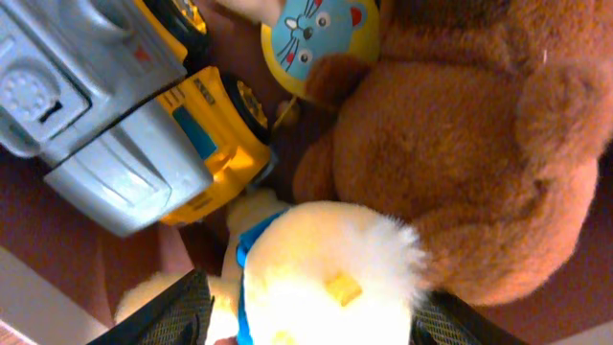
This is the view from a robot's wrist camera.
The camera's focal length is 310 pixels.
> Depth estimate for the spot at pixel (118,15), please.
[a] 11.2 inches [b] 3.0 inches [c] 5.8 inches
b
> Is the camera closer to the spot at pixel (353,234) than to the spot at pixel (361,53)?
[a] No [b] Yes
b
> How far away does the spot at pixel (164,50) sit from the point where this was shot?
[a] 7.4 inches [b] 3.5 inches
b
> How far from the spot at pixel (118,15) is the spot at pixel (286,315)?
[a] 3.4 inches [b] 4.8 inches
a
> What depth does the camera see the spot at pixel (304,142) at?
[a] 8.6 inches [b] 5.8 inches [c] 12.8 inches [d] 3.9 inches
b
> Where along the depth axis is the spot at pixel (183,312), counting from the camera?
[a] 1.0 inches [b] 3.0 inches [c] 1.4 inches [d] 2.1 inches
b
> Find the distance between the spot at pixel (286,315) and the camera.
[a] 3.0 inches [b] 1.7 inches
a
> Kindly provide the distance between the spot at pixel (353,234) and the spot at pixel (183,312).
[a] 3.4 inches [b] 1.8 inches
b
